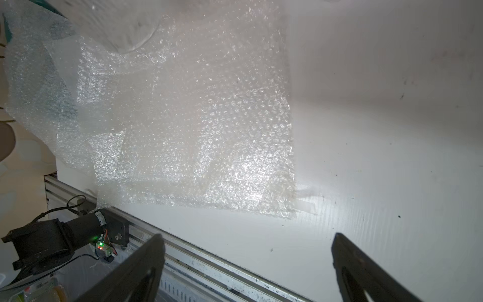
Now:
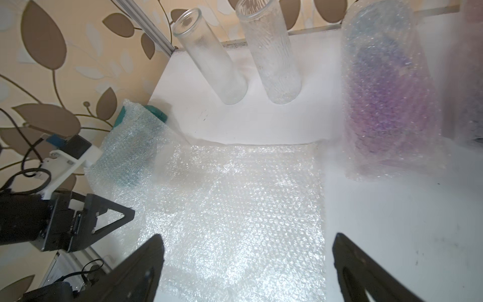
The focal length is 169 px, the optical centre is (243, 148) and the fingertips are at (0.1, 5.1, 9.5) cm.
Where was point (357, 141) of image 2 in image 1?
out of view
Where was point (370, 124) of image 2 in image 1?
out of view
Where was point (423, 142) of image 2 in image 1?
out of view
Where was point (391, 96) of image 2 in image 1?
out of view
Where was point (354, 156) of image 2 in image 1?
out of view
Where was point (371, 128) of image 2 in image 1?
out of view
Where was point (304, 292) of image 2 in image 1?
[272, 166]
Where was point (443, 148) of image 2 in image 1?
out of view
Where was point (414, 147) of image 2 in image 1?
out of view
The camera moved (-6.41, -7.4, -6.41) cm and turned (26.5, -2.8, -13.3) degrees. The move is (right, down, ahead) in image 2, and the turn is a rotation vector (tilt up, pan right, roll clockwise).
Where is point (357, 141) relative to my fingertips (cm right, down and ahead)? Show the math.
In image 1: out of view, so can't triangulate
Depth ~ 23.5 cm
Right of the camera = (x - centre x) * depth / focal length = (357 - 243) * 23.5 / 169 = 15.9 cm
Down from the camera = (y - centre y) * depth / focal length = (141 - 148) * 23.5 / 169 = -1.0 cm
From the fingertips = (right, down, depth) - fingertips = (15.9, -1.0, 23.5) - (0.1, 5.1, 9.5) = (15.8, -6.1, 14.0) cm
Would the fingertips close on that exact spot? no
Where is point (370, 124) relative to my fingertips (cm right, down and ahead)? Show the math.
In image 1: out of view, so can't triangulate
Depth ~ 22.5 cm
Right of the camera ~ 17.0 cm
Down from the camera ~ -3.0 cm
From the fingertips = (right, down, depth) - fingertips = (17.0, -3.0, 22.5) - (0.1, 5.1, 9.5) = (16.9, -8.1, 13.0) cm
Would the fingertips close on that exact spot? no
